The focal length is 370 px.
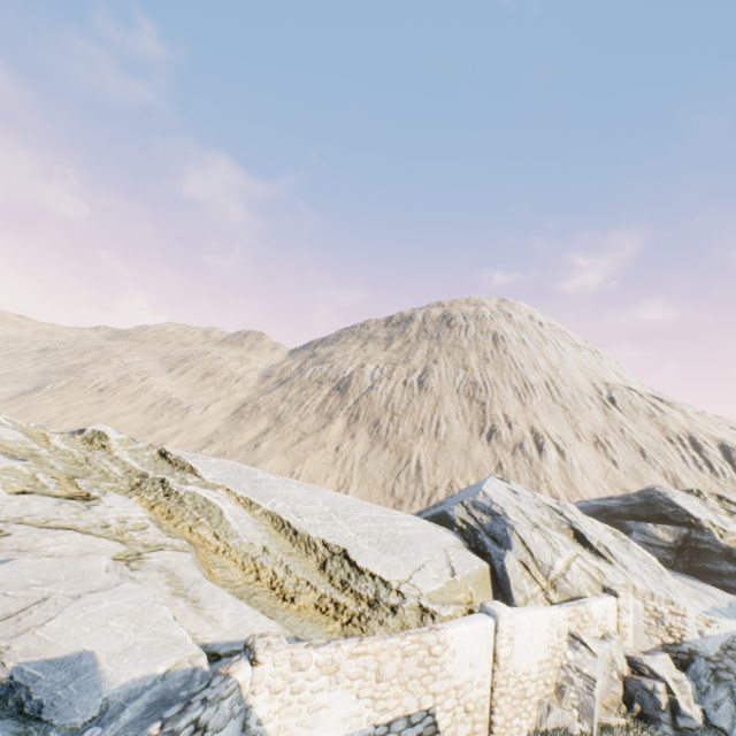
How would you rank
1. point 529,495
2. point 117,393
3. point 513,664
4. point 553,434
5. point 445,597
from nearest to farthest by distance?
1. point 513,664
2. point 445,597
3. point 529,495
4. point 553,434
5. point 117,393

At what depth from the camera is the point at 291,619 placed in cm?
968

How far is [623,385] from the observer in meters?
65.6

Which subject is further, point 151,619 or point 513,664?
point 513,664

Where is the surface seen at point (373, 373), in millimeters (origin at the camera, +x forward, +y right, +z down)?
(66438, 934, 934)

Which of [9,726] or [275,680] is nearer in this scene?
[9,726]

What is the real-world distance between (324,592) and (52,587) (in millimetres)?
6818

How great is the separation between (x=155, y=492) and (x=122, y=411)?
5827 centimetres

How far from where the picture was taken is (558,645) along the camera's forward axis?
430 inches

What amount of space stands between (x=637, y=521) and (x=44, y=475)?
108 ft

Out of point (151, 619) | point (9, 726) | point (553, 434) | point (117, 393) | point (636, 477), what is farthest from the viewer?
point (117, 393)

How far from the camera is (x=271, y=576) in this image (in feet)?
36.0

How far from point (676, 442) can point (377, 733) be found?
195 ft

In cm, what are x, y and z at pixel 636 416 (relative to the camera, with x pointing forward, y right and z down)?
(5541, 4043, 736)

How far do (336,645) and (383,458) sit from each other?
39.2 metres

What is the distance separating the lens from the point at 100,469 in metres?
12.4

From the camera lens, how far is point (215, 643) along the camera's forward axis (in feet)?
25.1

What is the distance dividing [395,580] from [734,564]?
2321 centimetres

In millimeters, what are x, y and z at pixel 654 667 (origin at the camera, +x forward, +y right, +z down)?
(11562, 9015, 9413)

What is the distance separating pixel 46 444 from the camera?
12.6m

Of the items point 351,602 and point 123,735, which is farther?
point 351,602

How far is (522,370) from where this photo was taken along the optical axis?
208ft

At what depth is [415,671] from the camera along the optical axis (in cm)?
818
